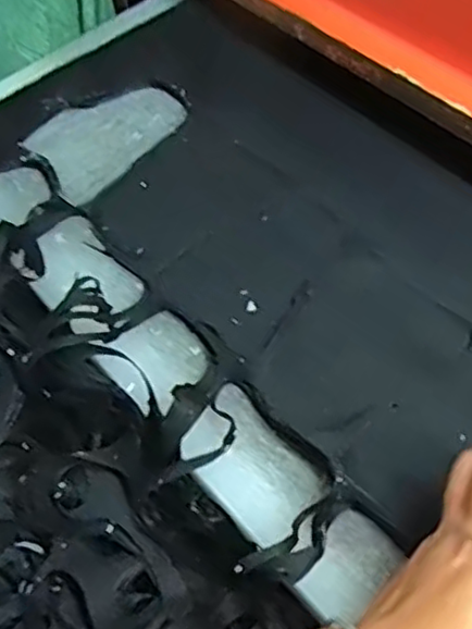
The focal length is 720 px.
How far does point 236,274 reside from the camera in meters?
0.50

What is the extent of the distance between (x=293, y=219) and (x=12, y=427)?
0.786 feet

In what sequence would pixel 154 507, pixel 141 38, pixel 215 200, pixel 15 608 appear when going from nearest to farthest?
pixel 15 608
pixel 154 507
pixel 215 200
pixel 141 38

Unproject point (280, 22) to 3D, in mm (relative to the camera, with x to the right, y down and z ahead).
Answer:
(36, -241, 576)

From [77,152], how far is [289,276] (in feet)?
0.71

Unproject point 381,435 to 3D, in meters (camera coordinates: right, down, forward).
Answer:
(0.086, 0.071, 0.427)

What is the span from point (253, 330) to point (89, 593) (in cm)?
18.5

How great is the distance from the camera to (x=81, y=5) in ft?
2.25

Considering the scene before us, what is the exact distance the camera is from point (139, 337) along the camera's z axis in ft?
1.60

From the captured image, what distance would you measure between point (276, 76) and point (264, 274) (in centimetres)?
18.8

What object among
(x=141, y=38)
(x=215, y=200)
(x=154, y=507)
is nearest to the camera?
(x=154, y=507)

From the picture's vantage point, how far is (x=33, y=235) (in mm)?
547

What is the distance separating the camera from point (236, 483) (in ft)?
1.42

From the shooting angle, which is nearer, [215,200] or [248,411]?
[248,411]

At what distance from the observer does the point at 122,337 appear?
480 mm

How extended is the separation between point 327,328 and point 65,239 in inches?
8.31

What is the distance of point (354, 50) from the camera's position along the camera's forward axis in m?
0.53

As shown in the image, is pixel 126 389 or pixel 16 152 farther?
pixel 16 152

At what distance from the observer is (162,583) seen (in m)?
0.40

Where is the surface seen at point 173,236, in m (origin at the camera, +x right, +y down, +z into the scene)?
(-0.046, -0.058, 0.526)

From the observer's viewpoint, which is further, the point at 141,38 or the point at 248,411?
the point at 141,38

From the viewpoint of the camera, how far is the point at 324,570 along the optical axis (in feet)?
1.29

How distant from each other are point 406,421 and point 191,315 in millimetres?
156
